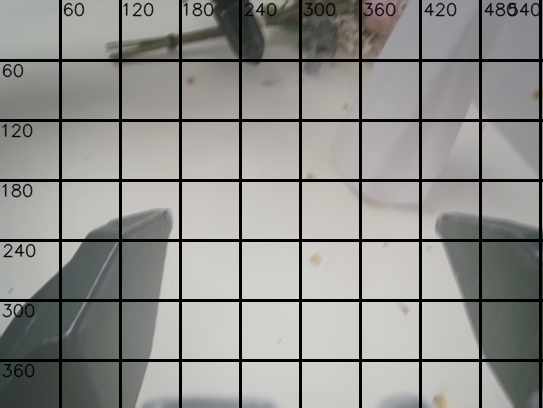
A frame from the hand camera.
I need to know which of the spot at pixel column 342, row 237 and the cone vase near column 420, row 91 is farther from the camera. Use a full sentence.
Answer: Comparing how far the spot at pixel column 342, row 237 and the cone vase near column 420, row 91 are from the camera, the farther is the spot at pixel column 342, row 237.
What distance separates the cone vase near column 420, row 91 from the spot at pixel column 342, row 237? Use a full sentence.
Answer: The distance of the cone vase near column 420, row 91 from the spot at pixel column 342, row 237 is about 10.2 cm.
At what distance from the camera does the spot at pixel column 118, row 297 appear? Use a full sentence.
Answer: The depth of the spot at pixel column 118, row 297 is 7.1 cm.
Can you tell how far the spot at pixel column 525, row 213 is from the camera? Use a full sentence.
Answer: Seen from the camera, the spot at pixel column 525, row 213 lies at a depth of 33.0 cm.
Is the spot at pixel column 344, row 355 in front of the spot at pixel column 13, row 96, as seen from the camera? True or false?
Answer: True
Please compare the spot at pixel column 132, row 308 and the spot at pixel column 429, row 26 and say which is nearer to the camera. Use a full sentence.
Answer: For the spot at pixel column 132, row 308 versus the spot at pixel column 429, row 26, closer to the camera is the spot at pixel column 132, row 308.
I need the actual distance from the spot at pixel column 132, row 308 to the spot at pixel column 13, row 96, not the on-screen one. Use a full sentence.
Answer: The straight-line distance between the spot at pixel column 132, row 308 and the spot at pixel column 13, row 96 is 30.3 cm.
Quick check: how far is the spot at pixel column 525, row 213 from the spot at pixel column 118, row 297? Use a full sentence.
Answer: The spot at pixel column 525, row 213 and the spot at pixel column 118, row 297 sit about 33.5 cm from each other.
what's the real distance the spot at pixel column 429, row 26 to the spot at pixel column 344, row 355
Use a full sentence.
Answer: Going straight from the spot at pixel column 429, row 26 to the spot at pixel column 344, row 355 covers 17.9 cm.
